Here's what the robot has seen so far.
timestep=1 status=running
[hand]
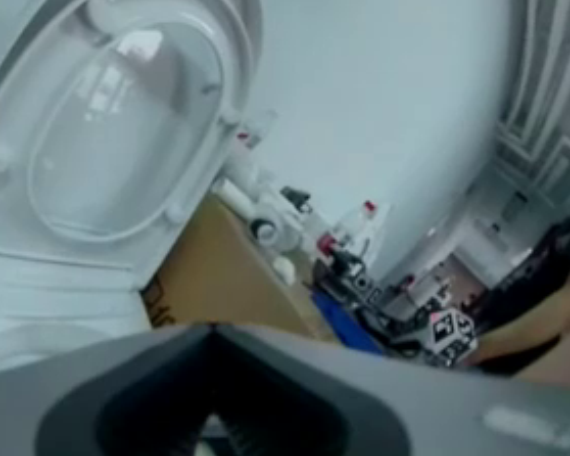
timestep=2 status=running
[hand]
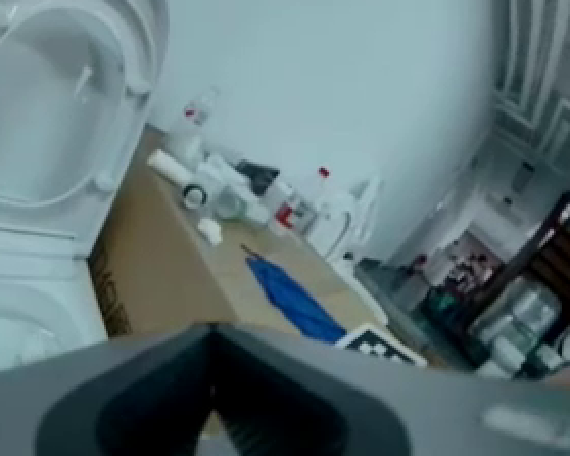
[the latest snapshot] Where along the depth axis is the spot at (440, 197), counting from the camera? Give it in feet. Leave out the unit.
12.3
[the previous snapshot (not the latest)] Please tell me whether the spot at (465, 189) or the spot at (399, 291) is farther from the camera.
spot at (399, 291)
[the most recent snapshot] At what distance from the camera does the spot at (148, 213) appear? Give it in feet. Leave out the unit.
1.8
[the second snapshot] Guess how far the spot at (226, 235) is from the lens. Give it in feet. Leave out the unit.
2.1
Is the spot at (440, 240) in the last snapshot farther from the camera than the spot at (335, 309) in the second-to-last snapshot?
Yes
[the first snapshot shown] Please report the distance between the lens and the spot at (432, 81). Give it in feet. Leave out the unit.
4.9
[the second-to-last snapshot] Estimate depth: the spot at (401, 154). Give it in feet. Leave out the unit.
5.9
